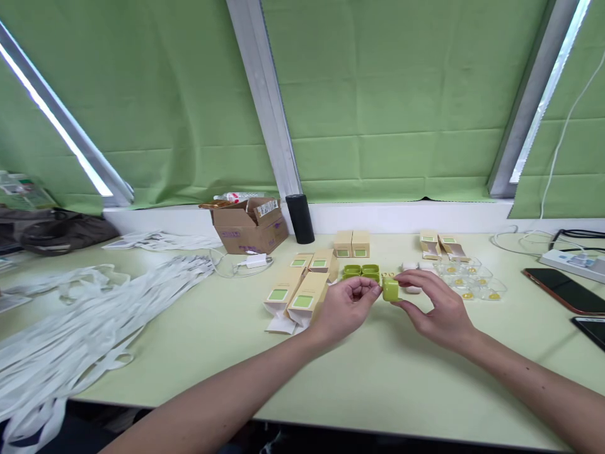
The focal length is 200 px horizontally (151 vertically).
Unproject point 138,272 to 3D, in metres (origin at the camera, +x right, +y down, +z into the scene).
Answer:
(-0.460, 0.174, 0.712)

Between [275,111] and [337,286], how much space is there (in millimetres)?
702

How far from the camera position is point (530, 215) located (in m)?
0.521

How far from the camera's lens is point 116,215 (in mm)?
1089

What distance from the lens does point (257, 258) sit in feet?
2.078

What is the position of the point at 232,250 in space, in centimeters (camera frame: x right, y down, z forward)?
(-21.9, 10.3, 73.1)

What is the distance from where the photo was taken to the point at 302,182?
0.804 meters

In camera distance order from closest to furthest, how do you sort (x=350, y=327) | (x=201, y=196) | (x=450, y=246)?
(x=350, y=327) → (x=450, y=246) → (x=201, y=196)

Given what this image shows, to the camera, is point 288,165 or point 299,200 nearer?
point 299,200

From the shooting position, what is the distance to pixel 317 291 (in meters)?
0.408

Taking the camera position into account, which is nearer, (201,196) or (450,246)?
(450,246)

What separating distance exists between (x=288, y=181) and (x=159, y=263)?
538mm

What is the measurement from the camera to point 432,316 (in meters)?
0.243

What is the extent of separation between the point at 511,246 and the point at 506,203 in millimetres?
197

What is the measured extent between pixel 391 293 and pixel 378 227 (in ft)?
1.622

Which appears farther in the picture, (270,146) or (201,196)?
(201,196)

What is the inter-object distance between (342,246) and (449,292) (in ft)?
1.133

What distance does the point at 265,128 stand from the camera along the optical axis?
69.2cm

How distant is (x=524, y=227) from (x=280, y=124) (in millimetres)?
947

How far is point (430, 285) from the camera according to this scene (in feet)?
0.810

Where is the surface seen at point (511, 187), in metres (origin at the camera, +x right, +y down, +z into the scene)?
(0.720, -0.184, 0.556)

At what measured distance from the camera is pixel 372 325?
0.346 metres

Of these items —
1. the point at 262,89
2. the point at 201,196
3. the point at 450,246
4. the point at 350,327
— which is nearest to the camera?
the point at 350,327
